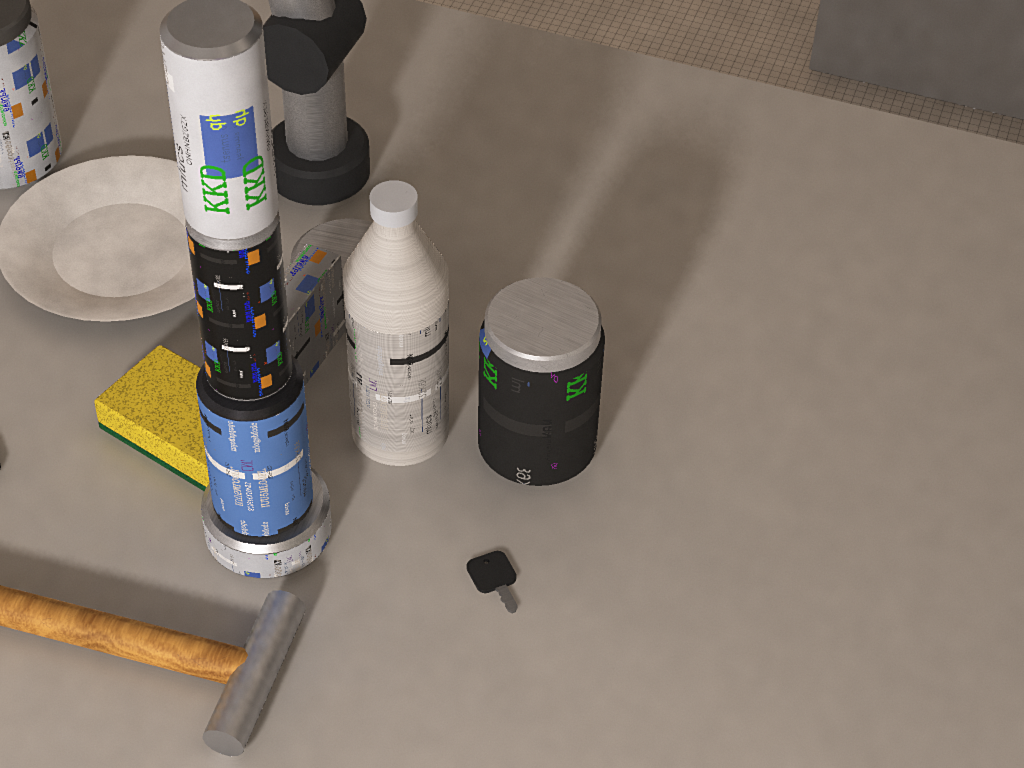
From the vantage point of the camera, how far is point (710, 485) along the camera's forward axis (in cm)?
136.2

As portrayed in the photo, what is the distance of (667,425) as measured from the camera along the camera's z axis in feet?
4.590

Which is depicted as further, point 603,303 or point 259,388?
point 603,303

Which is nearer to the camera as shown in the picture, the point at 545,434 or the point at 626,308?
the point at 545,434

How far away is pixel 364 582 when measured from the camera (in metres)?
1.299

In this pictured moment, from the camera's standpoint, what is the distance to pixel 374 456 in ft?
4.486

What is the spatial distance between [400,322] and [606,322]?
0.249m

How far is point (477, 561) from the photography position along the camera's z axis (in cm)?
130.9

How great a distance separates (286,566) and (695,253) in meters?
0.432

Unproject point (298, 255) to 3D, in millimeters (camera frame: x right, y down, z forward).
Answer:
(-152, -91, 1394)

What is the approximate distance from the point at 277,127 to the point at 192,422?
0.310 meters

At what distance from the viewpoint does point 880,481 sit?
1.368 meters

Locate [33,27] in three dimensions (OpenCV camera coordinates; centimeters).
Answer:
(-36.1, -26.9, 147.9)

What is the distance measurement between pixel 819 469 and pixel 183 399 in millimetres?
447

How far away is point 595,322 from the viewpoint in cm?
128.5

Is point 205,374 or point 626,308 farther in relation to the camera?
point 626,308

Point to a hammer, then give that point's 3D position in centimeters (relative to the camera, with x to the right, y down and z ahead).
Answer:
(176, 652), at (-21.0, 16.8, 123.0)

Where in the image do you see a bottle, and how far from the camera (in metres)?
[397,333], 1.271 metres

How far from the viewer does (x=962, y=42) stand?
9.003 ft
